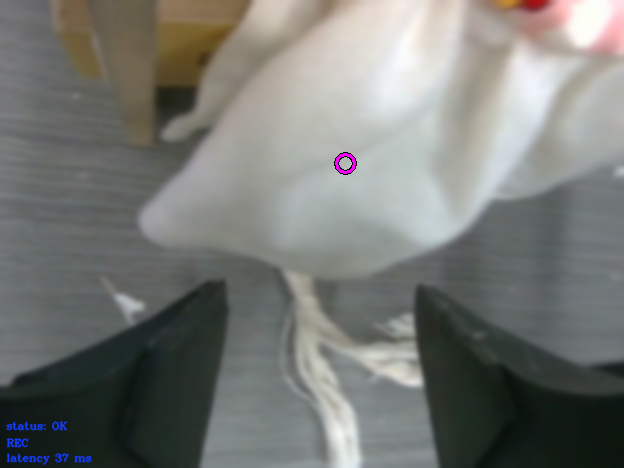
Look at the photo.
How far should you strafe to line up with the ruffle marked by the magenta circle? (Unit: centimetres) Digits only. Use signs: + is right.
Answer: 0.7
